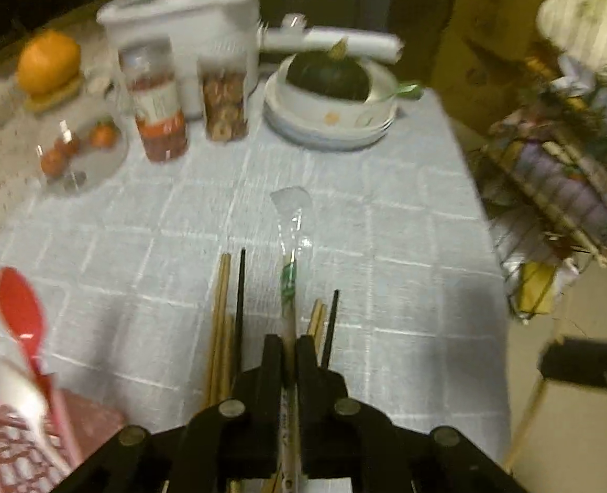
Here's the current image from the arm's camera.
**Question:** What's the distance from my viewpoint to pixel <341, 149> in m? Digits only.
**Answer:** 0.387

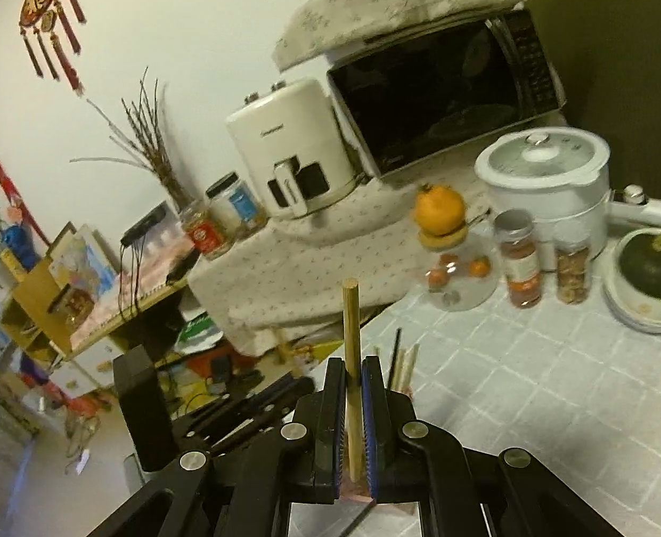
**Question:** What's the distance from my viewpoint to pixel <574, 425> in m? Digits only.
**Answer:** 0.269

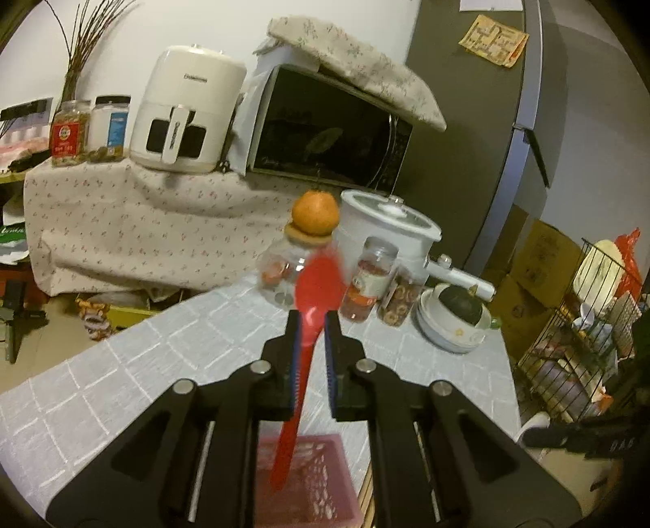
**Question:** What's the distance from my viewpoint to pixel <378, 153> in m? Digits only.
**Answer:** 0.622

